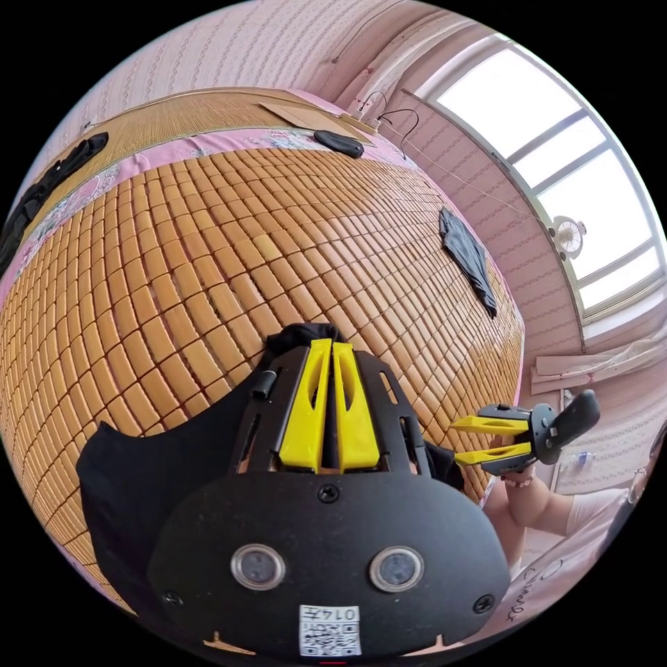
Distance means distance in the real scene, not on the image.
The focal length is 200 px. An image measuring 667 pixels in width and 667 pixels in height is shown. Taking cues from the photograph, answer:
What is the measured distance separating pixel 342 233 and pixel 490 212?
1189mm

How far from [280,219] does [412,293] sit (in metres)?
0.237

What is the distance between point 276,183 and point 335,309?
0.243 m

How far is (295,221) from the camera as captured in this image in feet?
0.817

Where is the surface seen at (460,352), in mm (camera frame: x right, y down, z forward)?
(239, 24, 333)

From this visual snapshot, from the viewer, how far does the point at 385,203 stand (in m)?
0.364

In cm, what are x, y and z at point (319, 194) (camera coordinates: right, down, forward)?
(-2.9, -25.5, 28.7)

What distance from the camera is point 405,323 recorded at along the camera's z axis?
283 millimetres

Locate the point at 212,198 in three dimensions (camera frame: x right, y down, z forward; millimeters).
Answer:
(-175, -200, 198)

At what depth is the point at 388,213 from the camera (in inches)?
14.01

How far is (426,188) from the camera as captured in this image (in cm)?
54.0

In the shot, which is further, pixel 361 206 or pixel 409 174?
pixel 409 174

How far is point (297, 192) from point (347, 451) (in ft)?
1.164

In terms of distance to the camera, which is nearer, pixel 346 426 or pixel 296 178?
pixel 346 426

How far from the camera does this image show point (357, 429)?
0.231 ft

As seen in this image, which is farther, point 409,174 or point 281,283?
point 409,174

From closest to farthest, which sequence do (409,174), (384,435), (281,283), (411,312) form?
(384,435) < (281,283) < (411,312) < (409,174)

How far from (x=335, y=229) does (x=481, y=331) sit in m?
0.404

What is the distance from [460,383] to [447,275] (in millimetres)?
239

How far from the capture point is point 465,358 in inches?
13.24

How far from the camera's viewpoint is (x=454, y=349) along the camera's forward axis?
32.6 cm

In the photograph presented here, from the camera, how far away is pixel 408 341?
0.277 meters

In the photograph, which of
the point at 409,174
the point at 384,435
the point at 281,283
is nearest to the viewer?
the point at 384,435
